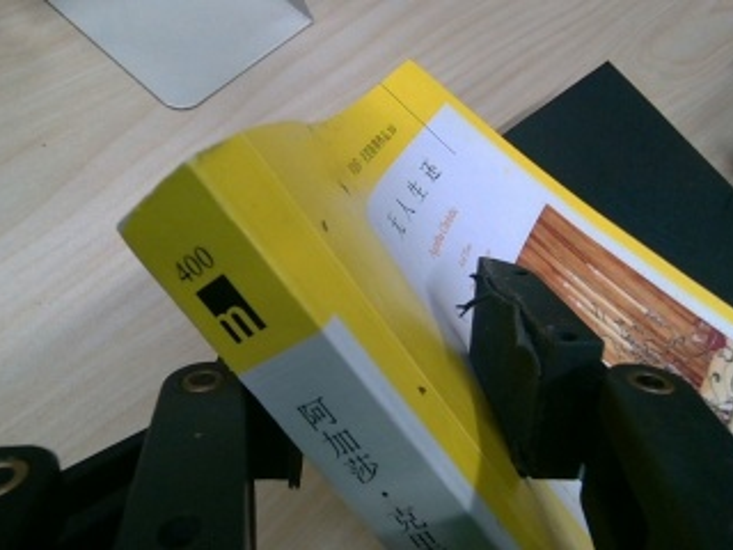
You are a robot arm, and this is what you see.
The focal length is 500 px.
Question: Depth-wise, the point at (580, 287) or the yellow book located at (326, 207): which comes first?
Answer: yellow book located at (326, 207)

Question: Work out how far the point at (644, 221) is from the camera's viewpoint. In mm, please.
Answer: 196

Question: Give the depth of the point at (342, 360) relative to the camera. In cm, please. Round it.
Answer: 6

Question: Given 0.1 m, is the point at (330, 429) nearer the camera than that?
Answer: Yes.

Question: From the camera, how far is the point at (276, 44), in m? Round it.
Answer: 0.23

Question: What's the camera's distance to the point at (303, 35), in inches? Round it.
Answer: 9

